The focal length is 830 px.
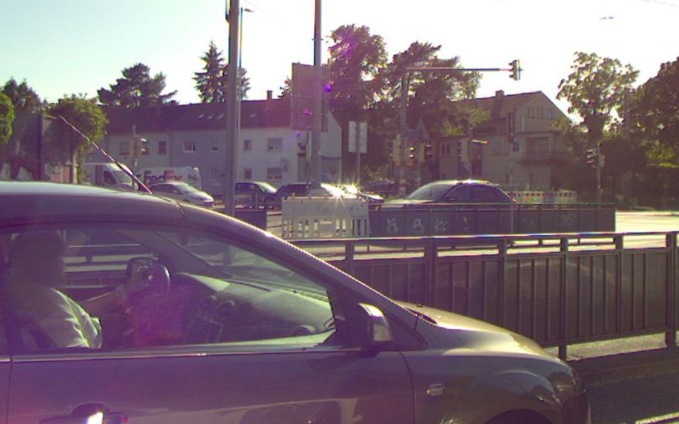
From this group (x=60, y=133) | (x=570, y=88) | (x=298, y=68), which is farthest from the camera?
(x=570, y=88)

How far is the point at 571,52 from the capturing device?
7830 cm

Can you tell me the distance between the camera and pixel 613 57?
75039 millimetres

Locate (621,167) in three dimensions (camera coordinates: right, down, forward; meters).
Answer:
(22.50, -3.53, 69.22)

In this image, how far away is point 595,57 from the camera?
7740 cm

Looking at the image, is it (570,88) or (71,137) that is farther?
(570,88)

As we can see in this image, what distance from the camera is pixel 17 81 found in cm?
3632

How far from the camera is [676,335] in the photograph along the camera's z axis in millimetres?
7814

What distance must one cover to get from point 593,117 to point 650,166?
10.3 metres

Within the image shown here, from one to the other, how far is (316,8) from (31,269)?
32686 millimetres

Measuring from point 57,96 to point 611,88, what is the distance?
59353 mm

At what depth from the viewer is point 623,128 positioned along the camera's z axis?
6901 centimetres

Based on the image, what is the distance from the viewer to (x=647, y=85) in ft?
232

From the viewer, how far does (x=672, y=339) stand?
7626mm

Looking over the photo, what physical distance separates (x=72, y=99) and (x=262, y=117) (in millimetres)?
50244

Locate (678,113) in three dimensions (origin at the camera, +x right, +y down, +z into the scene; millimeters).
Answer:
(27013, -7699, 69197)

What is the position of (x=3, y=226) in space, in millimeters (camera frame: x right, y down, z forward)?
(-940, 38, 2237)

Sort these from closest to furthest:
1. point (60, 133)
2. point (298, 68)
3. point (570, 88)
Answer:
point (60, 133) < point (298, 68) < point (570, 88)

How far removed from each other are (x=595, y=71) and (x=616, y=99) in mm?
8432

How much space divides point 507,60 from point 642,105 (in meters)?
40.3

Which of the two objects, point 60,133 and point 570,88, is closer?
point 60,133

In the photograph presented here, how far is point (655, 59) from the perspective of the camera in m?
72.3

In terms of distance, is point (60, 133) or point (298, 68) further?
point (298, 68)
